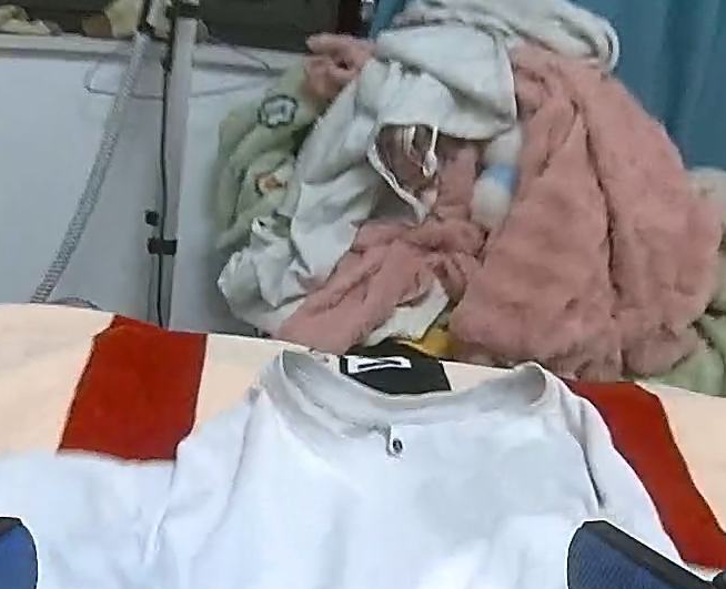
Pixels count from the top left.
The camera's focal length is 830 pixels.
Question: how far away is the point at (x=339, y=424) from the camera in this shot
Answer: 58.5 cm

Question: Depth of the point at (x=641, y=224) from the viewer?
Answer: 124.7 cm

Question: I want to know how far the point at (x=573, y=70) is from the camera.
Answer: 127.9 cm

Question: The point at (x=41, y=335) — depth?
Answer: 61.2 cm

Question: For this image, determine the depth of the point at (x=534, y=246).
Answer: 117.9 cm

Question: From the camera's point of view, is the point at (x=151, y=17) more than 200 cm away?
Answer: No

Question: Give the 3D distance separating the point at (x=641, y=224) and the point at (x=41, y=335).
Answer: 94.7 cm

